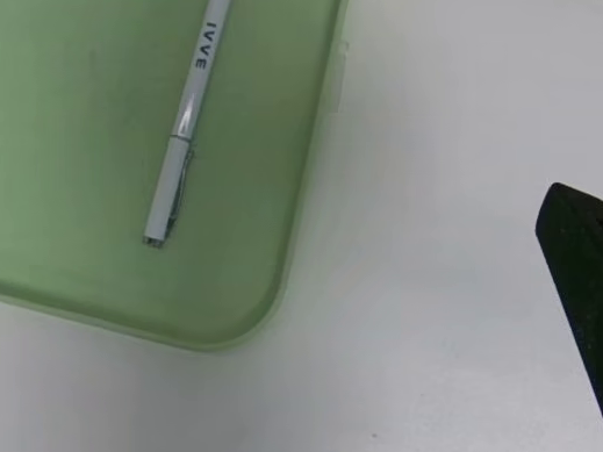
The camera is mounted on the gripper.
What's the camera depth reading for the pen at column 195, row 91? 0.323 m
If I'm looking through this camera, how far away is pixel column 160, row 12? 0.332 m
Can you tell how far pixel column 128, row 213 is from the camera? 0.327 m
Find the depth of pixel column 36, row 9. 0.337 m
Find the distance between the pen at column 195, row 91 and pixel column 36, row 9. 0.089 m
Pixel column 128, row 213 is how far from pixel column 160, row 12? 0.091 m
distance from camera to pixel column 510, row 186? 0.316 m
